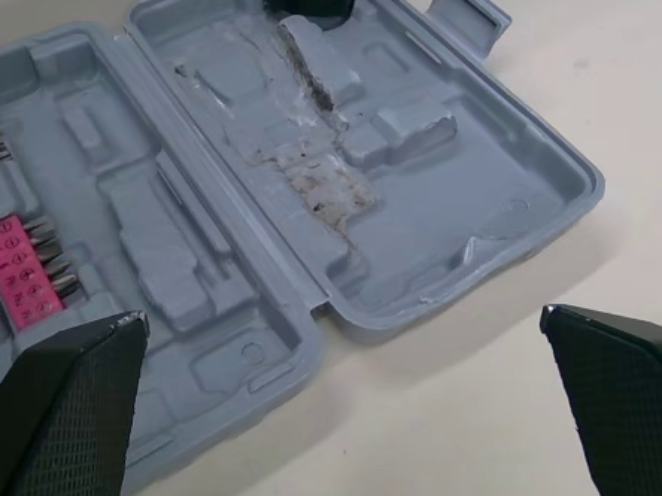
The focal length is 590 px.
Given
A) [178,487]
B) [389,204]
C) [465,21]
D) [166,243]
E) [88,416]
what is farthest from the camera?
[465,21]

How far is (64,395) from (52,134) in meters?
0.204

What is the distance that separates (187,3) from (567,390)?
0.842ft

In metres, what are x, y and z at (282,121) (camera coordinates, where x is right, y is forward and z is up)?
(-0.021, 0.255, 0.054)

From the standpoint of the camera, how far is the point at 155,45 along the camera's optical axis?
0.278 metres

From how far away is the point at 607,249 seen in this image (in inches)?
9.40

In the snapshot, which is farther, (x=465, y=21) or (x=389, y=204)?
(x=465, y=21)

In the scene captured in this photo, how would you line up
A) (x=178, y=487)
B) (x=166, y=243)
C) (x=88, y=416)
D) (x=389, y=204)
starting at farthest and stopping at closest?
(x=389, y=204)
(x=166, y=243)
(x=178, y=487)
(x=88, y=416)

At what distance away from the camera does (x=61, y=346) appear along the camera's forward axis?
0.075m

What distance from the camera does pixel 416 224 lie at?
0.228 m

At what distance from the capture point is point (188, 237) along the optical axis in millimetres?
211

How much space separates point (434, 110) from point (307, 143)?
54 millimetres

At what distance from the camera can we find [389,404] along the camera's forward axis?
196 mm

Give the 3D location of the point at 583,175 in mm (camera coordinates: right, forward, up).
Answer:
(97, 235, 28)

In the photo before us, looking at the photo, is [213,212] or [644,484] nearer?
[644,484]

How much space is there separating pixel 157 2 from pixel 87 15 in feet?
0.155

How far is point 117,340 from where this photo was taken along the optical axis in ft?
0.284

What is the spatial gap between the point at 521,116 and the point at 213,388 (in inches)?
6.55

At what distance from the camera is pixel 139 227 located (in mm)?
210

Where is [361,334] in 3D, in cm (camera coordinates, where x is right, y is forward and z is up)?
(1.0, 20.4, -3.0)

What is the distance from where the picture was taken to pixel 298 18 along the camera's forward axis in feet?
0.925

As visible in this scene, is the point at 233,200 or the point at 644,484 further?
the point at 233,200

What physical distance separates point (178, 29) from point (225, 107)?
0.197 feet
